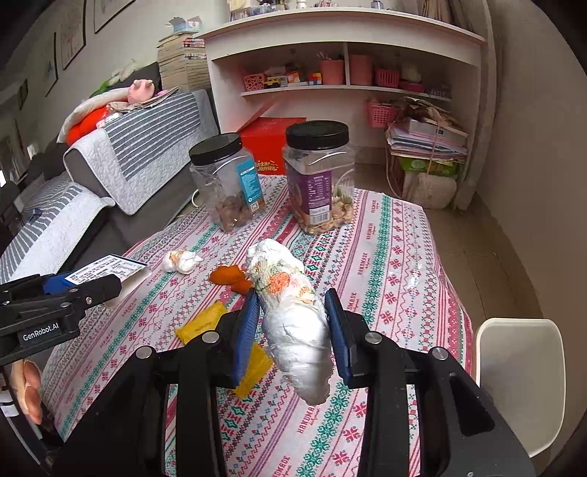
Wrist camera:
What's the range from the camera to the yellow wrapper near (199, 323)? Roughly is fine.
26 centimetres.
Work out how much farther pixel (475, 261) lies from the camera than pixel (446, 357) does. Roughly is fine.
53 centimetres.
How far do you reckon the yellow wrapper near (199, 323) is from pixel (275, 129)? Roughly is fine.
85 centimetres.
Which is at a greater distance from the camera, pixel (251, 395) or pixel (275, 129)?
Pixel (275, 129).
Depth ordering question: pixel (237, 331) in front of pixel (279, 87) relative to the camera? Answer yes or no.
Yes.
